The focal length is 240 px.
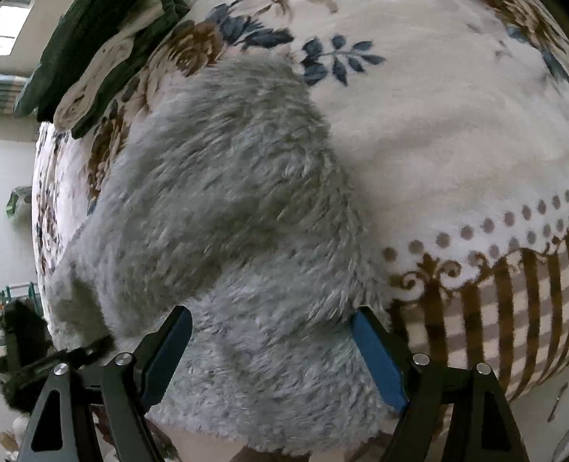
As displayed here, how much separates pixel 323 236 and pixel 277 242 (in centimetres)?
2.4

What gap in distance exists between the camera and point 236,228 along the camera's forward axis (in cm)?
12.4

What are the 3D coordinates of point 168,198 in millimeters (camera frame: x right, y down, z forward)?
(-67, -20, 129)

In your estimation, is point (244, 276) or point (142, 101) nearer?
point (244, 276)

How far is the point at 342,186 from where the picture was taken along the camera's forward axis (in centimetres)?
12.1

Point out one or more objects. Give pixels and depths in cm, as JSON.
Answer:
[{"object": "pants", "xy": [234, 221], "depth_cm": 12.3}]

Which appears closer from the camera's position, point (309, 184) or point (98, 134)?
point (309, 184)

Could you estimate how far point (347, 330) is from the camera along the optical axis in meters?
0.114

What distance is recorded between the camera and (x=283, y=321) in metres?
0.117

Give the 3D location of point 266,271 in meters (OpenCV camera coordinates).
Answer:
(-0.009, 0.021, 0.124)

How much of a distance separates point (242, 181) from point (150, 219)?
0.212ft

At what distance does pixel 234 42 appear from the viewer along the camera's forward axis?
191mm

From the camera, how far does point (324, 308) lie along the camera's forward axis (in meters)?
0.114

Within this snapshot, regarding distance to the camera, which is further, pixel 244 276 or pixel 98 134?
pixel 98 134

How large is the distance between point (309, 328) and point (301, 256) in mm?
37

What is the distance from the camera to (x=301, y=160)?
4.64 inches

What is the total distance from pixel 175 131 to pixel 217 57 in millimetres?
141

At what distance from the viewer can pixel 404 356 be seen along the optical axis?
6.8cm
